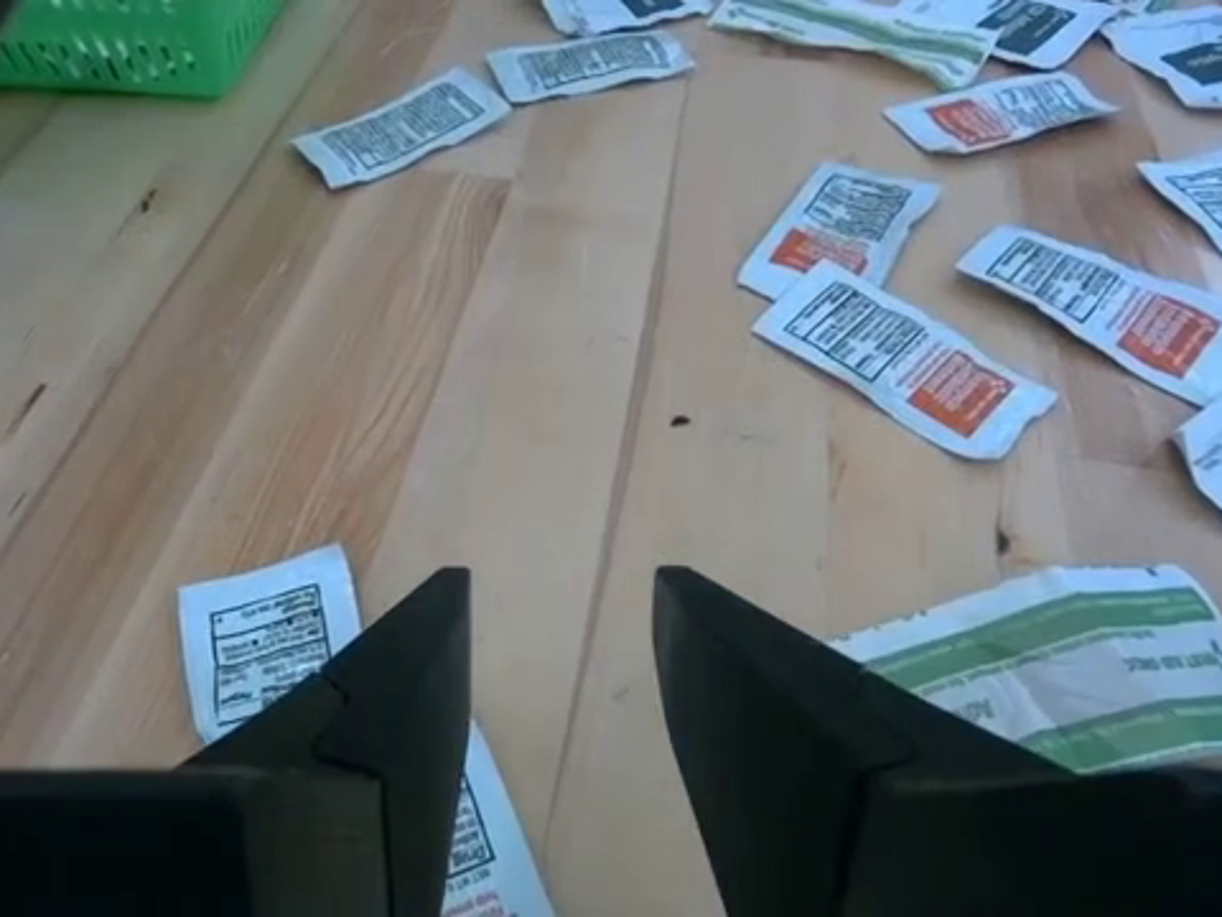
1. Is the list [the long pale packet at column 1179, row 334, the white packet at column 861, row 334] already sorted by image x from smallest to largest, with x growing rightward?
No.
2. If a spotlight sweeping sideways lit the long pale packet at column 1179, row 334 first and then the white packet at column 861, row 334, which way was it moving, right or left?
Left.
